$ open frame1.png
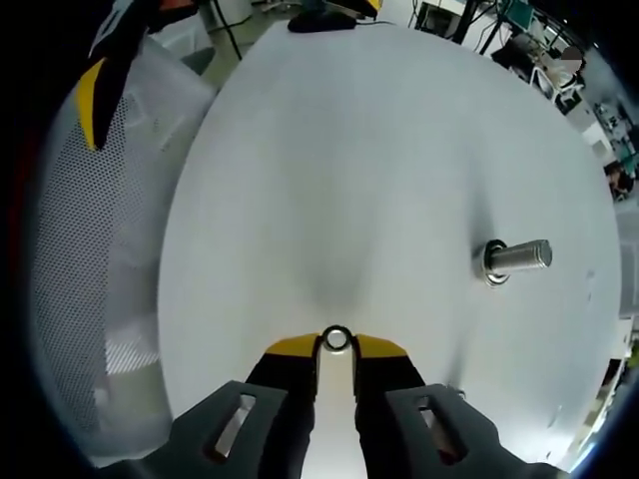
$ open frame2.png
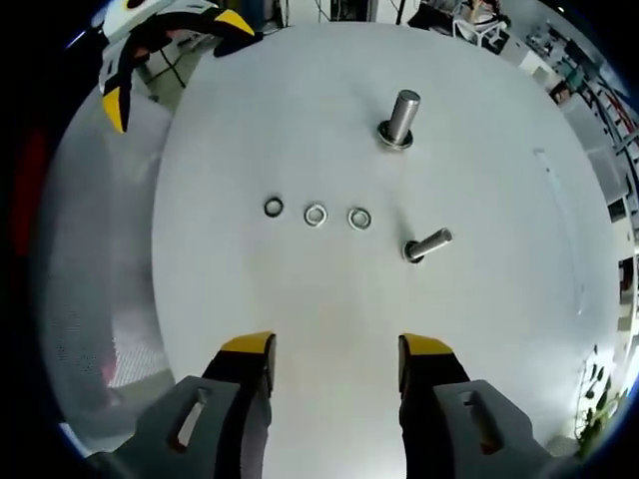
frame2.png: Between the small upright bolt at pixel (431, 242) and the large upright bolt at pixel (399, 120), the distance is 11 centimeters.
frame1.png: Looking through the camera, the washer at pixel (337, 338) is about 12 centimeters away.
